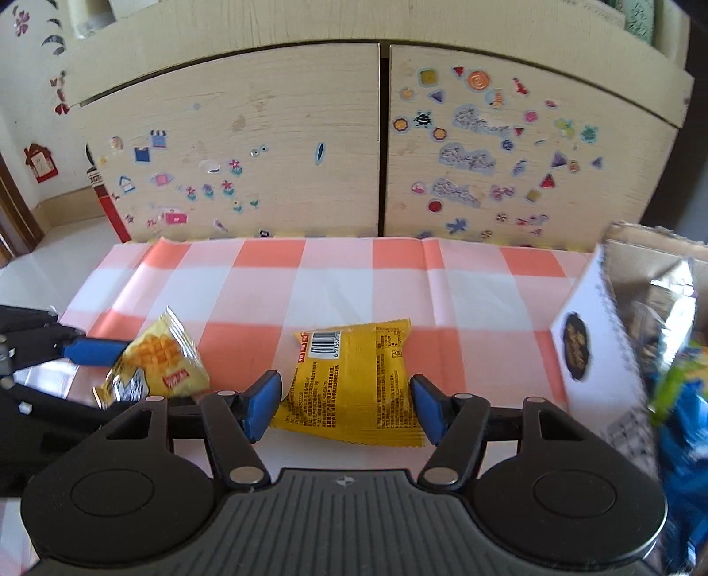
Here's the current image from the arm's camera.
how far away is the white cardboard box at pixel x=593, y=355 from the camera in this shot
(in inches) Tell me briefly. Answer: The depth is 5.3 inches.
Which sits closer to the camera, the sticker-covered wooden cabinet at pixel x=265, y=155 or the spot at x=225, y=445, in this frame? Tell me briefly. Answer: That's the spot at x=225, y=445.
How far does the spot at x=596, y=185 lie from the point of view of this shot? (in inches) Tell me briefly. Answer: Looks like 8.1 inches.
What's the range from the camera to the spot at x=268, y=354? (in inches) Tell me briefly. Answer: Maybe 7.5 inches.
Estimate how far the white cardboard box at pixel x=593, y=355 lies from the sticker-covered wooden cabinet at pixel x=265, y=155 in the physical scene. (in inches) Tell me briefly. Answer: ~9.8 inches
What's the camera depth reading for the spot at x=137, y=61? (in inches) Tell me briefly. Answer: It's 6.1 inches away.
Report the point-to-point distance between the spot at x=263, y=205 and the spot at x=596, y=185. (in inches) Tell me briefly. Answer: Roughly 11.2 inches.
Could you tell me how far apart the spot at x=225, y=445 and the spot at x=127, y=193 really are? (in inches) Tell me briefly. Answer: That's roughly 11.5 inches.
